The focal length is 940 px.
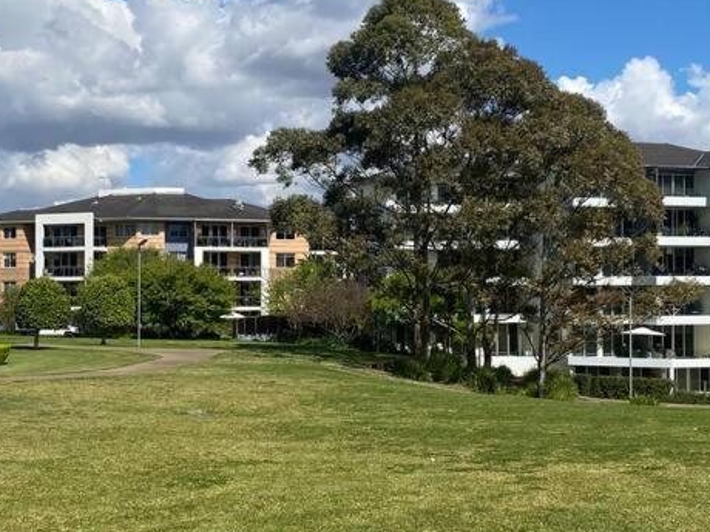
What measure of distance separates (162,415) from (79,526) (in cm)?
1139

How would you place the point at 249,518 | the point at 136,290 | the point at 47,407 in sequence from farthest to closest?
the point at 136,290, the point at 47,407, the point at 249,518

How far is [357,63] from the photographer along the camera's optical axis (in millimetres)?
43975

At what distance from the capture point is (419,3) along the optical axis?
4277cm

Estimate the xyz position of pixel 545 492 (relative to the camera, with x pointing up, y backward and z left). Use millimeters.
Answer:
(-2940, -12118, -2468)

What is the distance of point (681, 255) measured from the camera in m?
63.0

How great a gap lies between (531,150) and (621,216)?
5.73 meters

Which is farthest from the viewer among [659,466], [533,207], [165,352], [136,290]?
[136,290]

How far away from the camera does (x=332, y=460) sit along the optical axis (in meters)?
15.0

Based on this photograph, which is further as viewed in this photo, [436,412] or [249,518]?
[436,412]

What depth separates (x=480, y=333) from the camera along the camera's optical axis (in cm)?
4733

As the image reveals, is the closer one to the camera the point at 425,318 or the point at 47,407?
the point at 47,407

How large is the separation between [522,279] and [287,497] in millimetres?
30268

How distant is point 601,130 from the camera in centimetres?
3910

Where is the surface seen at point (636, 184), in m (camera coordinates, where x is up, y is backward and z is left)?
(3.33, -38.48, -11.48)

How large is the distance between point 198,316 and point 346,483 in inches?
2647

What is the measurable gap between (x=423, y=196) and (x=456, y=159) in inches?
95.6

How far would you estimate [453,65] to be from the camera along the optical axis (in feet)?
137

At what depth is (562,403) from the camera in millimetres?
28053

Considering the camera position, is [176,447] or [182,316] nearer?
[176,447]

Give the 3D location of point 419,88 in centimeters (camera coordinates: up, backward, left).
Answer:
(762, -4043, -274)

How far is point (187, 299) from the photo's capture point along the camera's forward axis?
7787 cm

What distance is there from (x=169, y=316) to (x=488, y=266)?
44483 mm
